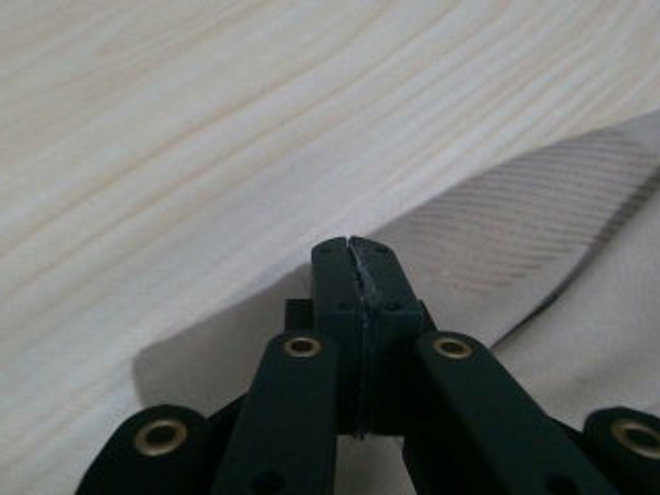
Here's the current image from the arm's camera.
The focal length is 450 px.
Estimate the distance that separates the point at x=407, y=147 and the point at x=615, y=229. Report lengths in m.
0.070

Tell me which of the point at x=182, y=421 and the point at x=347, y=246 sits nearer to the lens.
point at x=182, y=421

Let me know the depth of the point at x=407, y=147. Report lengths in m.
0.146

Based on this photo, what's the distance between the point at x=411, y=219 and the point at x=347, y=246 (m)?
0.040

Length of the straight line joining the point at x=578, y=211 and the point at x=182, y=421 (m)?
0.134

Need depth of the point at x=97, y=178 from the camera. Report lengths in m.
0.137

